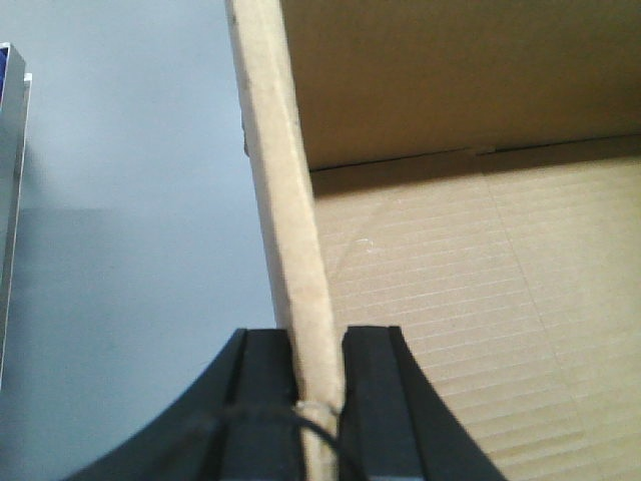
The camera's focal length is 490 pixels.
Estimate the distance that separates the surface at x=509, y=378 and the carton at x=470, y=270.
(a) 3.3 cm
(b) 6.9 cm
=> (b)
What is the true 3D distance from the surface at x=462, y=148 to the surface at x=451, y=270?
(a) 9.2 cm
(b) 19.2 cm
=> (a)
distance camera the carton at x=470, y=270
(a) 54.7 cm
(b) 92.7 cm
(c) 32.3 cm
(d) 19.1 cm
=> (c)
